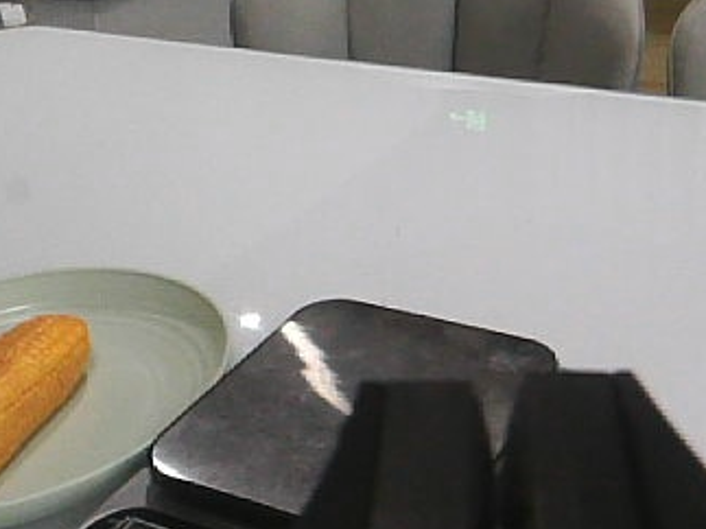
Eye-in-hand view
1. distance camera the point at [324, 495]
91 millimeters
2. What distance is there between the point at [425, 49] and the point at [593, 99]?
428 millimeters
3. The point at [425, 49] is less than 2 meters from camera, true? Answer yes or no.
yes
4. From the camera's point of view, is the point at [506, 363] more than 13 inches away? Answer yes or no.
yes
